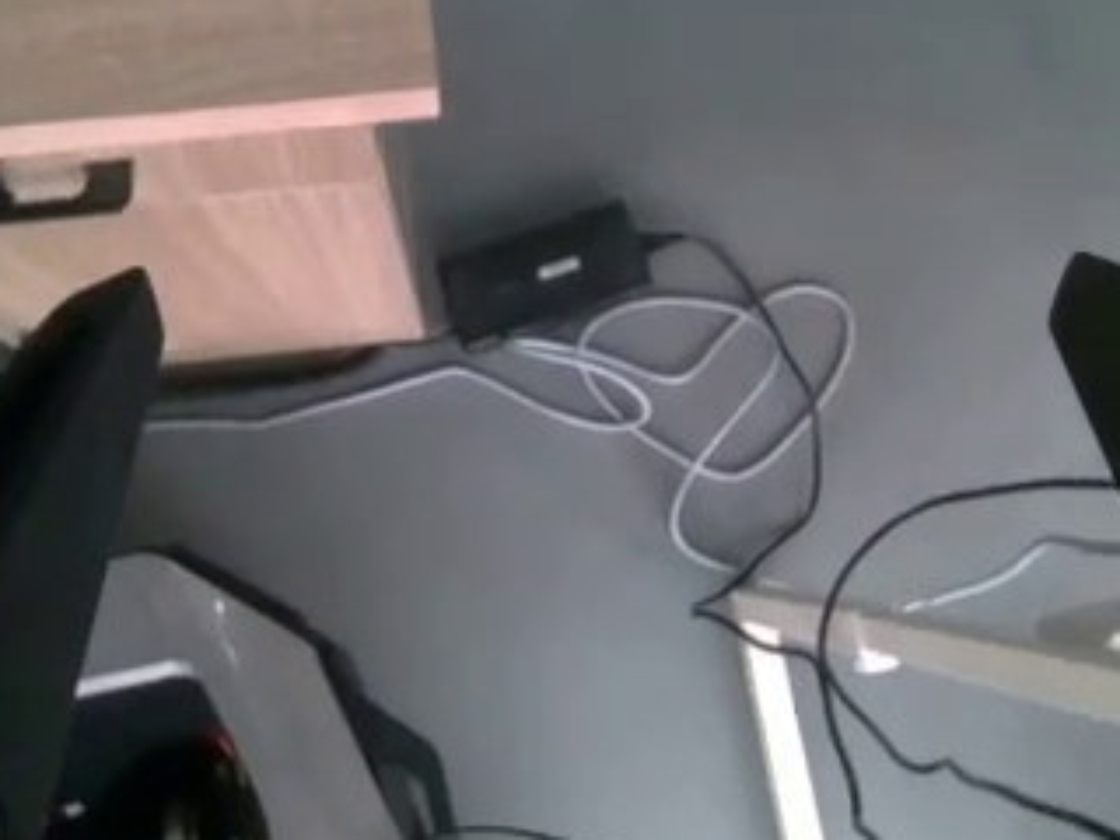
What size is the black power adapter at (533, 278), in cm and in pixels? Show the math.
True size ≈ 22.2 cm
Edges: (445, 308), (644, 241)
Apparent size = √((644 - 445)² + (308 - 241)²) = 210 px
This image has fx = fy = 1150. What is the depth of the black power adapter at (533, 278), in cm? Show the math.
Depth = focal length · true size / apparent size = 1150 · 22.2 / 210 = 121.6 cm
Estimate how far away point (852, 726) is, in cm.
118.7
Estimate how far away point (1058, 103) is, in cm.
133.9
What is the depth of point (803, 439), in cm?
124.2
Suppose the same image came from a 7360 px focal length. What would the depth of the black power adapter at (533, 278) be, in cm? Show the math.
Depth = focal length · true size / apparent size = 7360 · 22.2 / 210 = 778.1 cm
